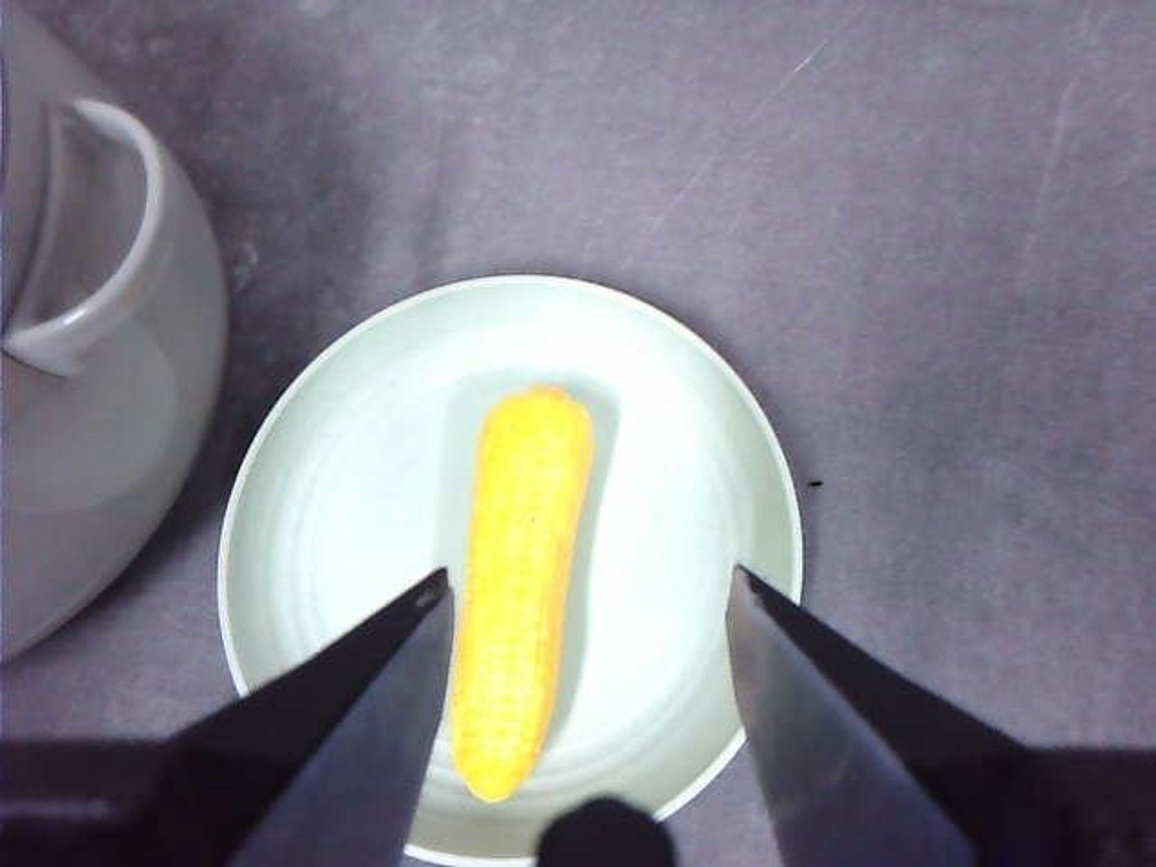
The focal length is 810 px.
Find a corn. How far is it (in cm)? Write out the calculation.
Location: (535, 450)
Endpoints: (486, 799), (544, 387)
Size in the image = sqrt((544 - 486)^2 + (799 - 387)^2) = 416 px
Physical size ≈ 13.3 cm
Depth = focal length * physical size / size in the image = 810 * 13.3 / 416 = 25.9 cm
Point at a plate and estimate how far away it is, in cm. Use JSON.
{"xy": [354, 483], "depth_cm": 30.6}
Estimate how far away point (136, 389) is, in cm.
24.7
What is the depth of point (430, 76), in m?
0.361
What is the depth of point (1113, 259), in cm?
31.8
